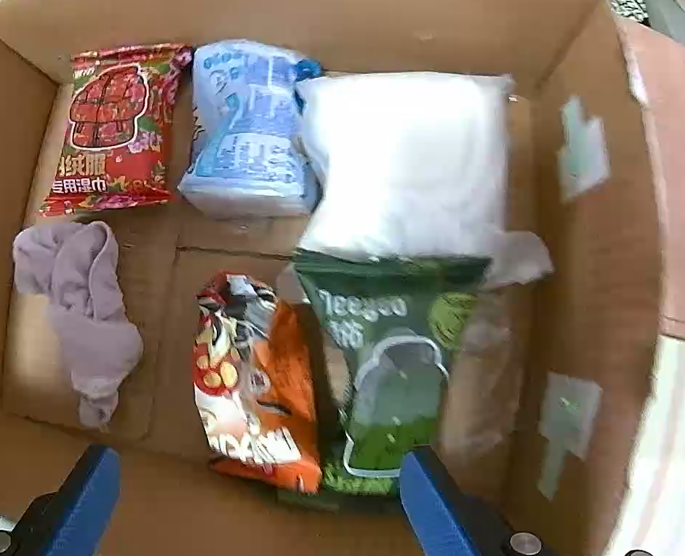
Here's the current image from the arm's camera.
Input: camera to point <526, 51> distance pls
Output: About 210 mm
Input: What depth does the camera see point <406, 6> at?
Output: About 194 mm
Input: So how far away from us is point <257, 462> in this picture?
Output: About 193 mm
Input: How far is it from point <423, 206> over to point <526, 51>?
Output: About 120 mm
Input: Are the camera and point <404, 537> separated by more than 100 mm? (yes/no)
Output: Yes
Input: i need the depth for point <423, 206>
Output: About 185 mm
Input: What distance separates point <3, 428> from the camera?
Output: About 207 mm
